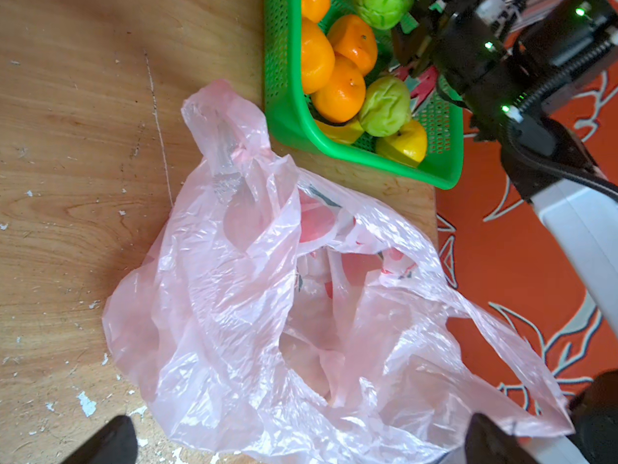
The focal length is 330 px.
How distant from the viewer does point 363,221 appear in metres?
0.293

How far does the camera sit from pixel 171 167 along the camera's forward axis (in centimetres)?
32.3

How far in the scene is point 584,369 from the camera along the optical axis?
2.017ft

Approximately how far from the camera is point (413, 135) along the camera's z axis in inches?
18.38

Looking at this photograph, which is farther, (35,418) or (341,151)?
(341,151)

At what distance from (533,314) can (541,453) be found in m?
0.411

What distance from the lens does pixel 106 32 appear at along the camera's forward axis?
291 millimetres

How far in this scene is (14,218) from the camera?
235mm

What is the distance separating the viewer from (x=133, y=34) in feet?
1.006

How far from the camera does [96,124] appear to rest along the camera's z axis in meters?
0.279

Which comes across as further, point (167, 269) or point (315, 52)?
point (315, 52)

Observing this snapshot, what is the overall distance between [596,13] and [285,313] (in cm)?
33.4

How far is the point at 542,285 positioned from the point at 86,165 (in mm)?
759

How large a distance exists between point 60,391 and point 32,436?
0.031 metres

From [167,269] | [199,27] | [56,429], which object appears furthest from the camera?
[199,27]

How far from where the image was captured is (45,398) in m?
0.238

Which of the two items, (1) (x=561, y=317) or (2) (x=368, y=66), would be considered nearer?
(2) (x=368, y=66)

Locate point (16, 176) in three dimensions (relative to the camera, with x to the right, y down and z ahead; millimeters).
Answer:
(-219, -39, 238)

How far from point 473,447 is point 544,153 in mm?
333

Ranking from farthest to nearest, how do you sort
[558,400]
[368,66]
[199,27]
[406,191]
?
[406,191]
[368,66]
[199,27]
[558,400]

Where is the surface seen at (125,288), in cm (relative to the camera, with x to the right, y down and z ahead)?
(-13.8, 4.0, 24.2)

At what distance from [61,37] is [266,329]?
0.275 m

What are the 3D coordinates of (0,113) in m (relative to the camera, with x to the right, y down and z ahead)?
(-0.227, -0.081, 0.235)
